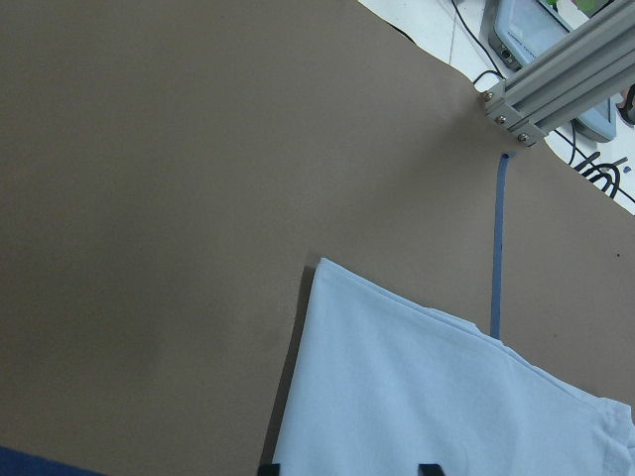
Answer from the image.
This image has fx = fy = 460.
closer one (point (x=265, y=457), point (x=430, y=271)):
Point (x=265, y=457).
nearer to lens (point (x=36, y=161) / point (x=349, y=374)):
Point (x=36, y=161).
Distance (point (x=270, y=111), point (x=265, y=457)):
8.3 inches.
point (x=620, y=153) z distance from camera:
34.0 inches.
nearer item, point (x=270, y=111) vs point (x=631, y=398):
Point (x=270, y=111).
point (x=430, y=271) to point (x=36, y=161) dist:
10.0 inches.
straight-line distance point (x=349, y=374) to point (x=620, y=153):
33.2 inches.
